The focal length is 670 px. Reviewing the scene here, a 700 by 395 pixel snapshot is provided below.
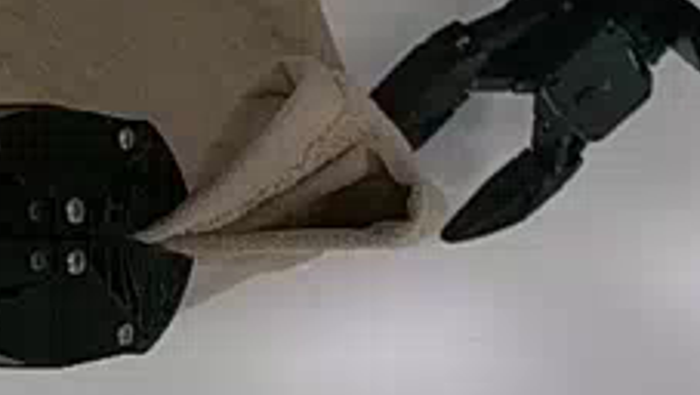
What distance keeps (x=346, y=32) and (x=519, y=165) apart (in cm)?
13.3

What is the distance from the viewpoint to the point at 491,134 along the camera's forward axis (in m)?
0.445

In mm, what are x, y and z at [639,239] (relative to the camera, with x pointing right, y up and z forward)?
(251, -36, 556)

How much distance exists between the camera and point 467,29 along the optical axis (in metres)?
0.314

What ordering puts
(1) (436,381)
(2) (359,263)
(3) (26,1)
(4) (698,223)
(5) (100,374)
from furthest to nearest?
(4) (698,223) → (1) (436,381) → (2) (359,263) → (5) (100,374) → (3) (26,1)

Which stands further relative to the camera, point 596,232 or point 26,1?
point 596,232

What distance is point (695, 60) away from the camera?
0.313 m

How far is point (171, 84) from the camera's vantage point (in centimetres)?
34.3

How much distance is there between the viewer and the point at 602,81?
327 millimetres

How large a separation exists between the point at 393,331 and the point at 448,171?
11.9 centimetres

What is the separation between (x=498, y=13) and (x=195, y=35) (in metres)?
0.148

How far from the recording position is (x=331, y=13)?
369 mm

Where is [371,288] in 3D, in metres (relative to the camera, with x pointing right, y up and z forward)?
(0.015, -0.060, 0.443)

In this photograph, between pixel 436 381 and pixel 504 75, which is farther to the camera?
pixel 436 381

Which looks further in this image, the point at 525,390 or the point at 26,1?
the point at 525,390

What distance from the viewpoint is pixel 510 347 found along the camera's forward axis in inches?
20.77

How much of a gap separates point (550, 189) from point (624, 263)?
0.198m

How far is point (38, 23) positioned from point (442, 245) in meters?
0.271

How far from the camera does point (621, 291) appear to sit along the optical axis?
0.569m

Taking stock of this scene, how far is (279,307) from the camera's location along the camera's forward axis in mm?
417

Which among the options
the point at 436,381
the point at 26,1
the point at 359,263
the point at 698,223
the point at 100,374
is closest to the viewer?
the point at 26,1

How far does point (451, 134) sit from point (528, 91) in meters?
0.110

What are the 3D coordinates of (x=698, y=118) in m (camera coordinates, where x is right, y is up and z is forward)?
(0.292, 0.066, 0.536)
